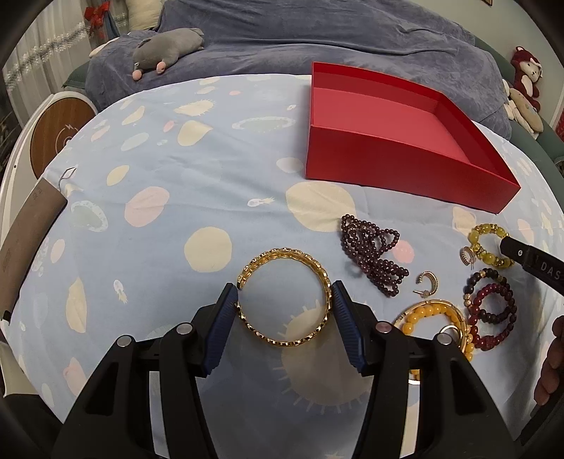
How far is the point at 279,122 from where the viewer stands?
232mm

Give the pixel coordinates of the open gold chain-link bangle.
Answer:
(284, 297)

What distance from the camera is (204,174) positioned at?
0.181 meters

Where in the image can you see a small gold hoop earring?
[427,282]

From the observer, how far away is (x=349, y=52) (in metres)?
0.705

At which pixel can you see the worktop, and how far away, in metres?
[169,177], 0.182 metres

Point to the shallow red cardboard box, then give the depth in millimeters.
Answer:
(405, 166), 147 millimeters

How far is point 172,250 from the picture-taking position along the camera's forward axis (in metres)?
0.140

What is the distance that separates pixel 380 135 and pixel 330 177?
0.118m

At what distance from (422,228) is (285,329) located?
0.131m

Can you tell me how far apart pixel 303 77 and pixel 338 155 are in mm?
306

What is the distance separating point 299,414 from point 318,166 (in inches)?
6.66

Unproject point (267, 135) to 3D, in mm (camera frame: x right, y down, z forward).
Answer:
(-17, -101, 217)

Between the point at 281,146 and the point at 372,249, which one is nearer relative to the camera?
the point at 372,249

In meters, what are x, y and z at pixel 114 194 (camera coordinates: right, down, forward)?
(-0.174, -0.036, 0.173)

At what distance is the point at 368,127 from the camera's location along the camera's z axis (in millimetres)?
232

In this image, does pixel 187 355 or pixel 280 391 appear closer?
pixel 187 355

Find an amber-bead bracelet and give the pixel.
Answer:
(435, 320)

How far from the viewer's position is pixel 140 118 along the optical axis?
270 mm

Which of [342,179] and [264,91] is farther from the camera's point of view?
[264,91]

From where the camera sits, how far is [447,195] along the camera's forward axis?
0.160 metres

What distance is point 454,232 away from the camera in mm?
148

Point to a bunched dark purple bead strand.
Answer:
(374, 260)
